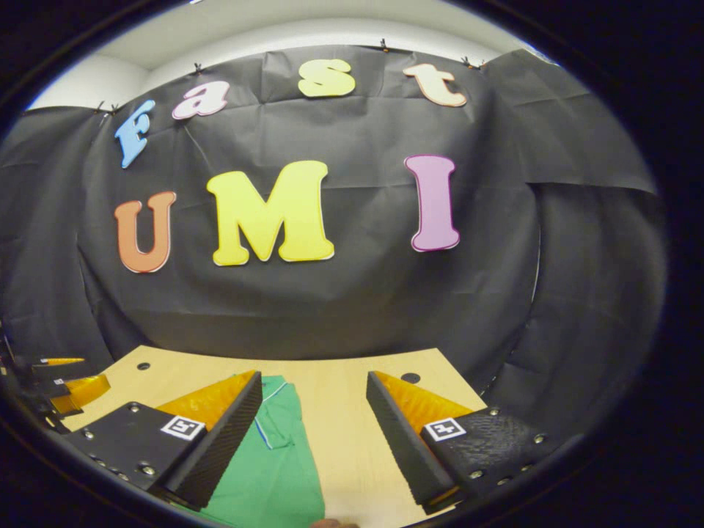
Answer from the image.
- Estimate the distance that separates the bare bench at (343,411) and the surface at (265,222). Give it in mm. Format: JSON
- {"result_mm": 591}
- Which one is closer to the lens, the surface at (307,237) or the bare bench at (343,411), in this image? Format: JSON
- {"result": "bare bench at (343,411)"}
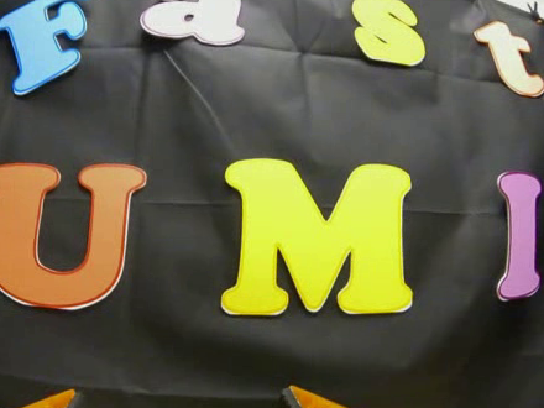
- Estimate the distance that separates the surface at (168,390) and the surface at (191,61). Give it in mm. Format: JSON
- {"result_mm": 693}
- Which one is closer to the lens, the surface at (168,390) or the surface at (191,61), in this image? Format: JSON
- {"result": "surface at (168,390)"}
